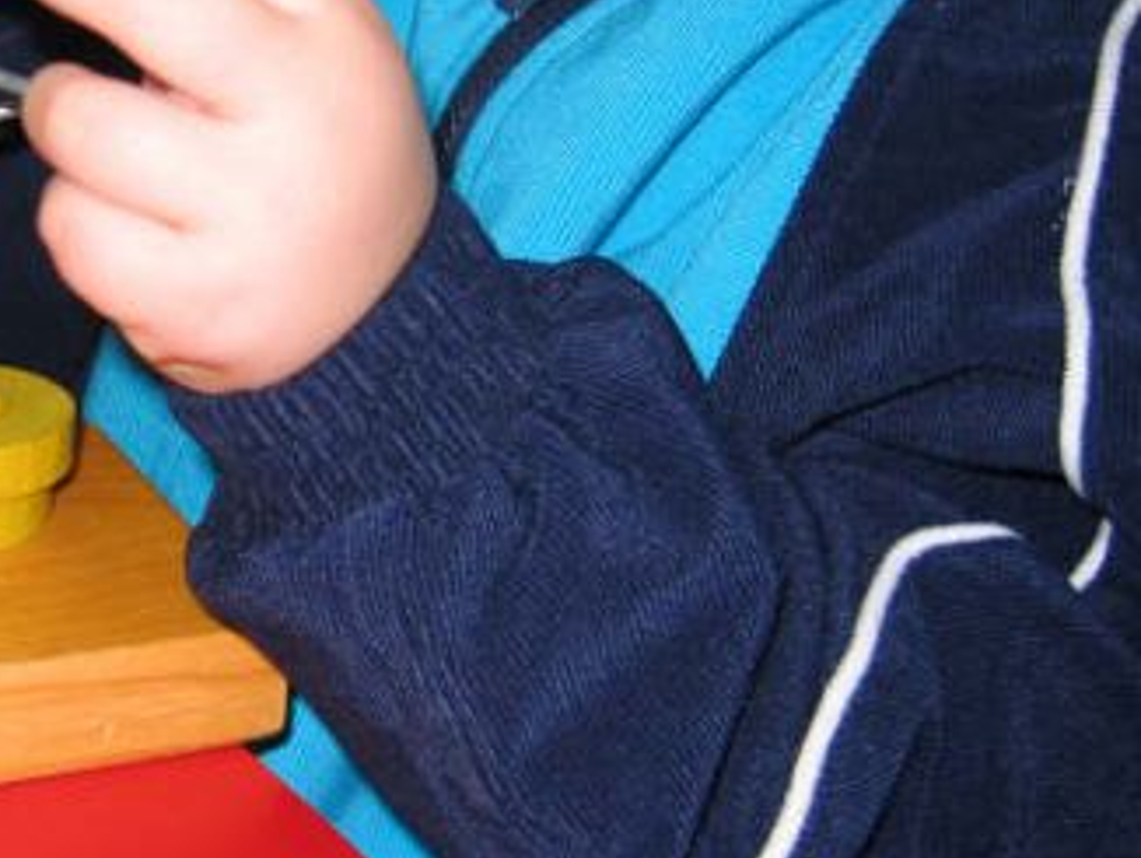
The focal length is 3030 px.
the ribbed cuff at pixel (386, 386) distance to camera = 0.67 m
